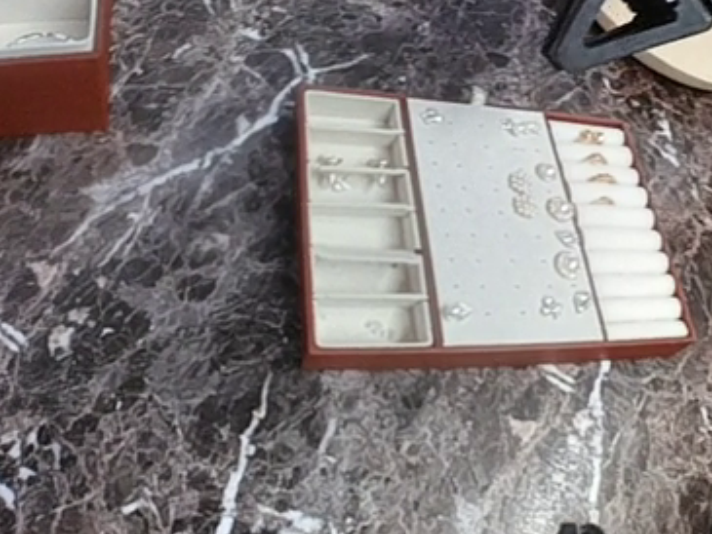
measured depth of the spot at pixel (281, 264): 33.3 centimeters
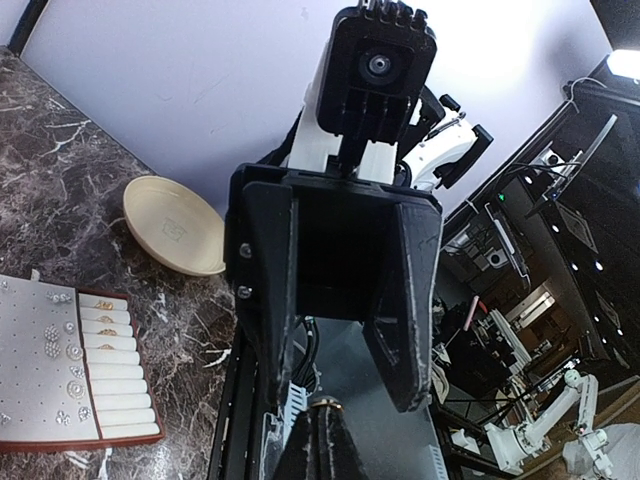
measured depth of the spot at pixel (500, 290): 376.7 centimeters
